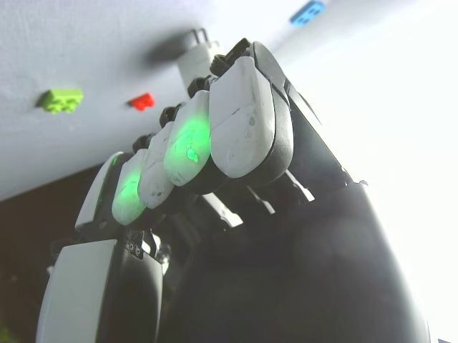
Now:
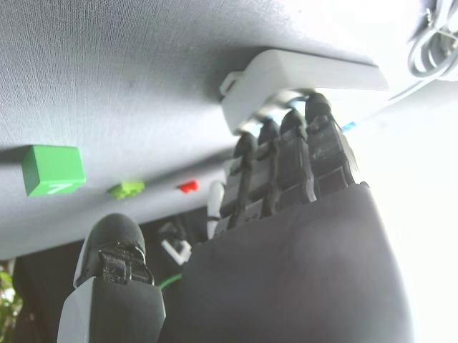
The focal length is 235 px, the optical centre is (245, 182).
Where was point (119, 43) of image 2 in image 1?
out of view
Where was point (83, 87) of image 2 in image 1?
out of view
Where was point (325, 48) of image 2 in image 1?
out of view
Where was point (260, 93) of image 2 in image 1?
out of view
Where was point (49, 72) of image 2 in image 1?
out of view
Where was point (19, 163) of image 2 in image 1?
out of view
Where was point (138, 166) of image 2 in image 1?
[62, 54]
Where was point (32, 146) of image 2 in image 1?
out of view
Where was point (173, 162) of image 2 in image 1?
[110, 52]
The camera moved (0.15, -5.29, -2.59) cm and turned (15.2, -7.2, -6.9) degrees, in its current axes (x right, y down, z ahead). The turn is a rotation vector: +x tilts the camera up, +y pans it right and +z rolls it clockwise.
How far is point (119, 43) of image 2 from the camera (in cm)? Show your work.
Same point in image 1: out of view, so can't triangulate
Depth by eye: about 11.5 cm
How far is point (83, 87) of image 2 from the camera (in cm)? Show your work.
Same point in image 1: out of view, so can't triangulate
Depth by eye: about 13.3 cm
